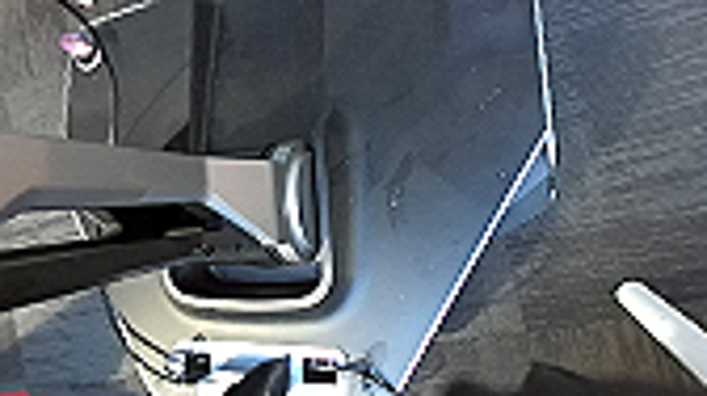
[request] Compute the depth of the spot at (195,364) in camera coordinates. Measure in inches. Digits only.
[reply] 17.5
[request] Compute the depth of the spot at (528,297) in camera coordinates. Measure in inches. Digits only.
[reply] 24.9
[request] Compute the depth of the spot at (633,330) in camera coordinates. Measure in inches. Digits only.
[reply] 22.9
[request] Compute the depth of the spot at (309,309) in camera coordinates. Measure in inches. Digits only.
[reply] 16.1
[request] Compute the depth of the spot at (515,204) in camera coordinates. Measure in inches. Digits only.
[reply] 14.9
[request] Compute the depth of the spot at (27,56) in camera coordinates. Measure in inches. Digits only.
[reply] 37.4
